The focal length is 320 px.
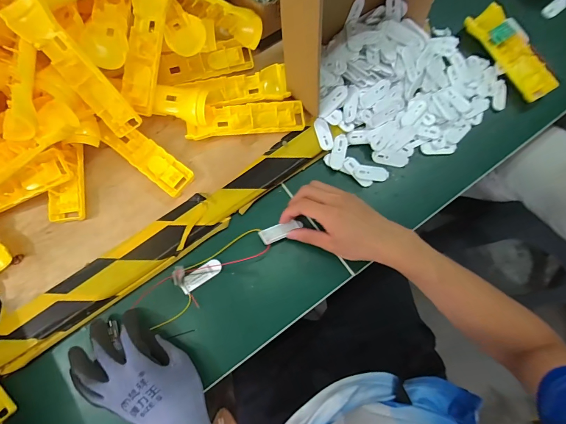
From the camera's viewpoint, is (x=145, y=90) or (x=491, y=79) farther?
(x=491, y=79)

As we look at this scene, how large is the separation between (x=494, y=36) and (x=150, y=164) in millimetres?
530

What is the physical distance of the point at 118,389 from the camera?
326 millimetres

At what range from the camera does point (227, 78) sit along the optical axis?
1.500 ft

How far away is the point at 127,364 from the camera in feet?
1.084

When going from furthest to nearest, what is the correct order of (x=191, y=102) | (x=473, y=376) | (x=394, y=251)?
(x=473, y=376), (x=191, y=102), (x=394, y=251)

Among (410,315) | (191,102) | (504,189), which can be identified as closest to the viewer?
(191,102)

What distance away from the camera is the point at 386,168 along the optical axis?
45.5 centimetres

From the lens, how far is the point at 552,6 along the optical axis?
539 mm

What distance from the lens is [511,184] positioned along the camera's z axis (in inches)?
24.27

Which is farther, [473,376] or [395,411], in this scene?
[473,376]

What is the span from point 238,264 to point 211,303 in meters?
0.060

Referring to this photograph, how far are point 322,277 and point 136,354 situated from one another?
0.242 m

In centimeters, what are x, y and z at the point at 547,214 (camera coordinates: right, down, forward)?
(51.7, 0.8, 63.9)

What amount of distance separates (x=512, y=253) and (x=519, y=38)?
0.947m

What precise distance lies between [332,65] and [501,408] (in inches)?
51.24

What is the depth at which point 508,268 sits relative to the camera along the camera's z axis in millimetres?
1215

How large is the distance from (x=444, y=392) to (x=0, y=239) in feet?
2.131

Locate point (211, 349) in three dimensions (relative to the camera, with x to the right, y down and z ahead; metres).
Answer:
(-0.091, 0.174, 0.387)

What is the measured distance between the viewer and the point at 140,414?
0.324 meters

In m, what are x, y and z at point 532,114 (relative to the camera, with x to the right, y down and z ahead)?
(0.356, -0.138, 0.477)

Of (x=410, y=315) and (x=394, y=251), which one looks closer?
(x=394, y=251)

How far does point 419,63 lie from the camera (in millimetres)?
467
